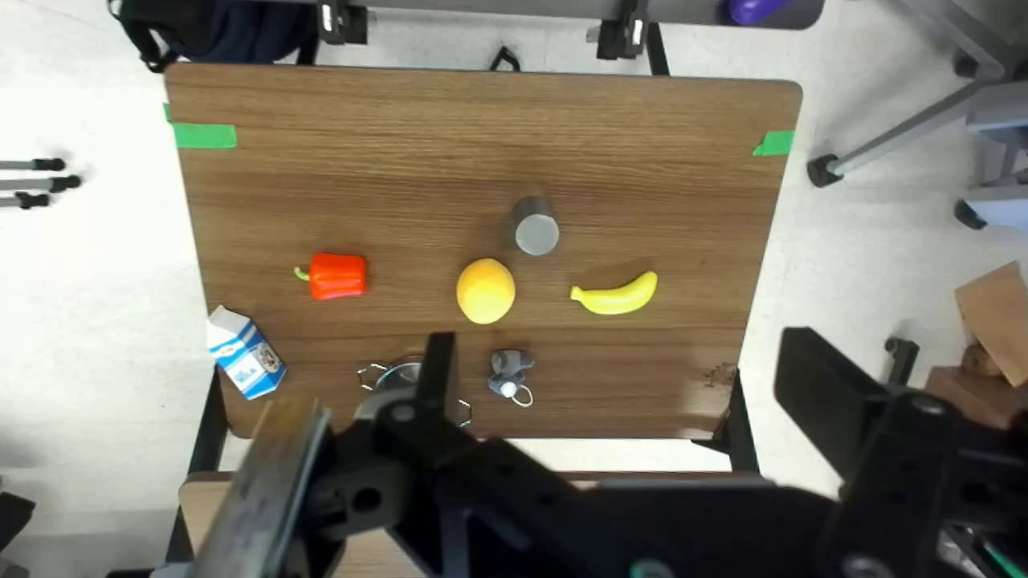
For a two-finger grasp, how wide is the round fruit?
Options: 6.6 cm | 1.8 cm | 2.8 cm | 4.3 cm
6.6 cm
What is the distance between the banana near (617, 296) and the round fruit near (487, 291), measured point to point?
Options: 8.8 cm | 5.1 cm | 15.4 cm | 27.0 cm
15.4 cm
